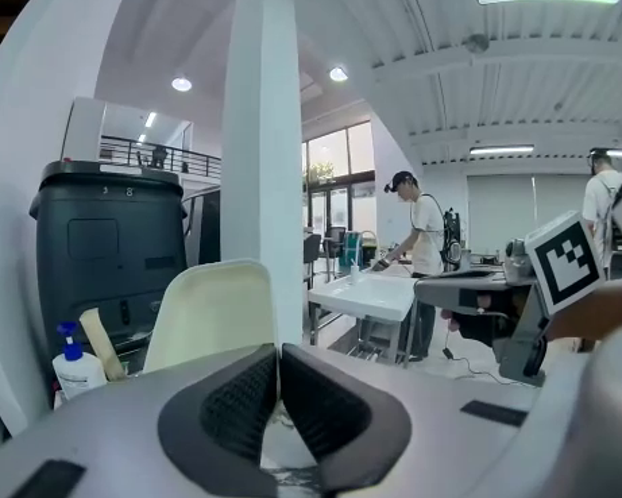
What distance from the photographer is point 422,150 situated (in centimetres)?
386.9

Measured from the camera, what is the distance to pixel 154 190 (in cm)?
57.4

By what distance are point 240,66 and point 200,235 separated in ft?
2.658

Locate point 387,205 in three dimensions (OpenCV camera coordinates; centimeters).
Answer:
(198.0, -108.4, 511.5)

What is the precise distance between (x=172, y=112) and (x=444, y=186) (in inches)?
282.51

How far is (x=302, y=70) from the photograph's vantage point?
12.124 feet

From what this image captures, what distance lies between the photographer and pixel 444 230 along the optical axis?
1522mm

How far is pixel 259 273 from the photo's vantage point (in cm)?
13.9

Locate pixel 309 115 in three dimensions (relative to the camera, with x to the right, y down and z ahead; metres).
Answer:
(0.067, -3.649, 4.991)

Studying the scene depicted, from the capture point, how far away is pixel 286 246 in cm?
67.5

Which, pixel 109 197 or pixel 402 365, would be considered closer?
pixel 109 197

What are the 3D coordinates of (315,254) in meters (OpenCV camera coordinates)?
(0.062, 0.079, 2.991)

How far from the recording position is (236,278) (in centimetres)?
13.7

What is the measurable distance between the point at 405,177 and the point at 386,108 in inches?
57.63

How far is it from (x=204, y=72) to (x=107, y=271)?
205.83 inches

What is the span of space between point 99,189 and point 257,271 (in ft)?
2.266

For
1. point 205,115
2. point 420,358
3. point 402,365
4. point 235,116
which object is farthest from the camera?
point 205,115

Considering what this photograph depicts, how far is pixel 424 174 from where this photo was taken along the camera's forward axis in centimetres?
481.8

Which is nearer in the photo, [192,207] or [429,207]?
[192,207]

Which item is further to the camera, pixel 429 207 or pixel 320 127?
pixel 320 127

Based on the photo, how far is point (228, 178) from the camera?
661 mm

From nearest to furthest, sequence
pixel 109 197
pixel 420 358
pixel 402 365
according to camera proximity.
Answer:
pixel 109 197 → pixel 402 365 → pixel 420 358

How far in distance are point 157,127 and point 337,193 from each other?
5.492m
